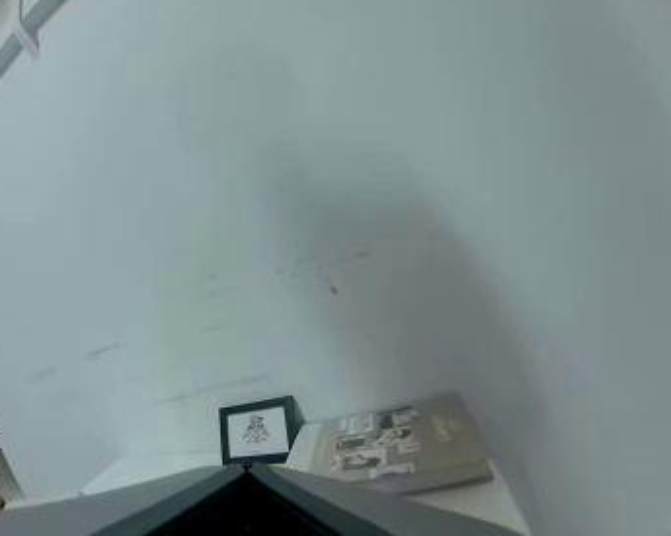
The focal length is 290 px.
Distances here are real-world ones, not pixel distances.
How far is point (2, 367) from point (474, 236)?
4.610 ft

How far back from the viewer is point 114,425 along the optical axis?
0.526 metres

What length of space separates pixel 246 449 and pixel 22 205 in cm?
89.8

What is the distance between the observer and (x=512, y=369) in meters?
0.459

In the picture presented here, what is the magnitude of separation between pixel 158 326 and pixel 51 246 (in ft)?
1.319

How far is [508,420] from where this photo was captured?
458 mm

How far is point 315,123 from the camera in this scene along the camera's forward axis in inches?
19.07

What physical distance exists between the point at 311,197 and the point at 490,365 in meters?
0.395

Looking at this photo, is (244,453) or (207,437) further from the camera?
(207,437)

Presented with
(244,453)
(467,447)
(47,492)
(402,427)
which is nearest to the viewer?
(467,447)

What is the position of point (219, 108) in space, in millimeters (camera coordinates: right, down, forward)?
(-194, -301, 496)

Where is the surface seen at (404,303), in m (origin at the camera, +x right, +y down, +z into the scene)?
(0.110, 0.053, 0.476)

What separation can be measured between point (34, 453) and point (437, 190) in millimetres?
1451

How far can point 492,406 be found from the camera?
461 mm

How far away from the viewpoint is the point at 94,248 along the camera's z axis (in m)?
0.522

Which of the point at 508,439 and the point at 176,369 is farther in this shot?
the point at 176,369

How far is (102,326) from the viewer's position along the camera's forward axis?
52.3cm

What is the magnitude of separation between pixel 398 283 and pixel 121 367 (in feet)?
1.989

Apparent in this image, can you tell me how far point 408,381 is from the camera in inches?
18.75

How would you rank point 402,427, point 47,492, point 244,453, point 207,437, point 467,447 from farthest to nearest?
point 47,492 → point 207,437 → point 244,453 → point 402,427 → point 467,447

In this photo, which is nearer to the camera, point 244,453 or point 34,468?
point 244,453

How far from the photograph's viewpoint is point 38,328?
1.791 ft

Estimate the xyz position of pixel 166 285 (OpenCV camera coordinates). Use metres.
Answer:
(-0.322, 0.025, 0.509)
